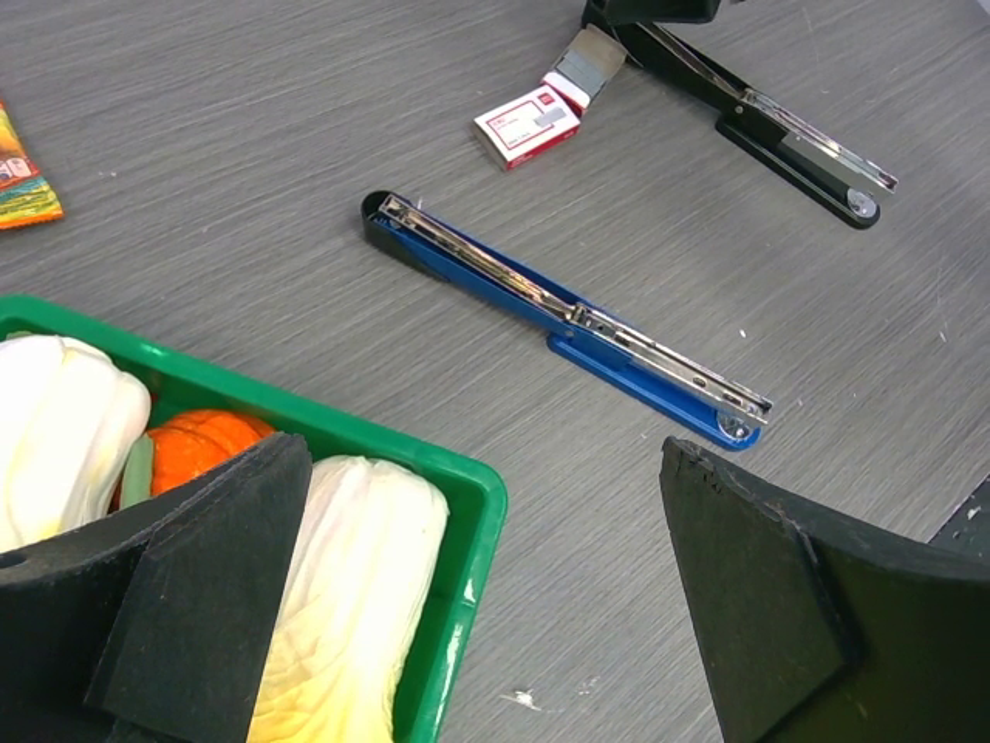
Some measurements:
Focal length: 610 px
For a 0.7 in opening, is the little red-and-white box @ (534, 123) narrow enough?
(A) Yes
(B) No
B

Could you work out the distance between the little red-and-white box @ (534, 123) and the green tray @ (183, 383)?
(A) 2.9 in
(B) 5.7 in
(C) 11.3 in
C

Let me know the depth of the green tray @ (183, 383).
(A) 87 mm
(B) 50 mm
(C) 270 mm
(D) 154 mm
C

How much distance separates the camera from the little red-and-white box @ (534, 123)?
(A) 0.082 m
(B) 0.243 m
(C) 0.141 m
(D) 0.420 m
D

